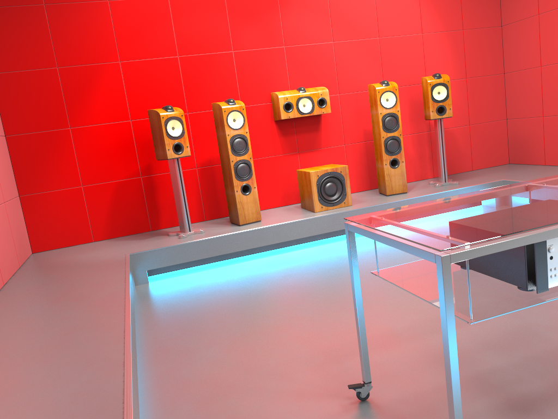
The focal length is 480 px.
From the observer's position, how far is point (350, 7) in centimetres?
470

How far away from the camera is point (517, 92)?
519 cm

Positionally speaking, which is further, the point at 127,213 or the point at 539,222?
the point at 127,213

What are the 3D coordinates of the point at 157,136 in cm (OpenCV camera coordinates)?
(-97, -58, 386)

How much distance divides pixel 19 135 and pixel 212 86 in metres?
1.67

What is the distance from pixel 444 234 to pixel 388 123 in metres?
3.26

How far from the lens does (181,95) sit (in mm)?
4328

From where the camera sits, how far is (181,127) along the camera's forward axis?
385 cm

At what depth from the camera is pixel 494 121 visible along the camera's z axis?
536 cm

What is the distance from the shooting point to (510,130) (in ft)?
17.7

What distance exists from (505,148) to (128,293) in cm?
454

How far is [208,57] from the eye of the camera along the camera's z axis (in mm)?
4358

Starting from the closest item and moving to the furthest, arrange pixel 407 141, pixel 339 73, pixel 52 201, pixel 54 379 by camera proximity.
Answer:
pixel 54 379
pixel 52 201
pixel 339 73
pixel 407 141

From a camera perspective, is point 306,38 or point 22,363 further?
point 306,38

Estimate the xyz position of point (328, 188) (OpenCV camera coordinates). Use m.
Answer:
(0.43, -0.18, 4.20)

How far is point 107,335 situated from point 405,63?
4.06 m

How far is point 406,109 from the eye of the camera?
5015mm

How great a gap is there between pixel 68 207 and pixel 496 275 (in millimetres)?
3676

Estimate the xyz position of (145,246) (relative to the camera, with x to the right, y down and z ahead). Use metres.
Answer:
(-1.05, 0.29, 3.79)

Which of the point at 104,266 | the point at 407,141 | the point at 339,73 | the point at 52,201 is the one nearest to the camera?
the point at 104,266

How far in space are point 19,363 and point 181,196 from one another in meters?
2.15

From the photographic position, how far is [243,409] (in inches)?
72.2

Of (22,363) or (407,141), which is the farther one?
(407,141)
